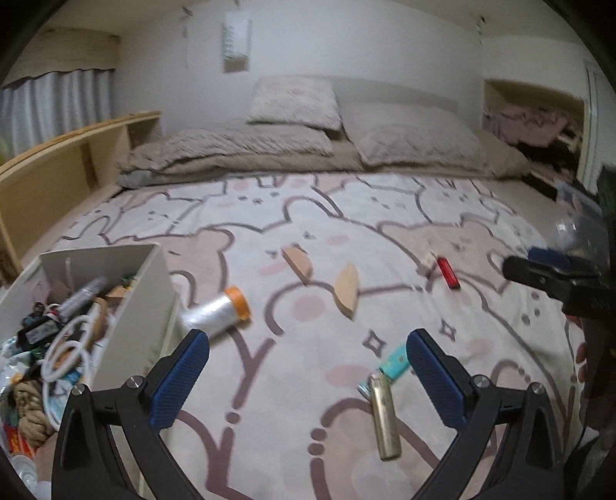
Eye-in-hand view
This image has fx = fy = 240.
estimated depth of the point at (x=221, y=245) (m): 0.425
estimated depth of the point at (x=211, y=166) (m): 0.712
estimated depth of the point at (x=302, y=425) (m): 0.173
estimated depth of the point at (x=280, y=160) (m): 0.748
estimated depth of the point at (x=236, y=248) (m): 0.414
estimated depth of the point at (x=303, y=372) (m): 0.221
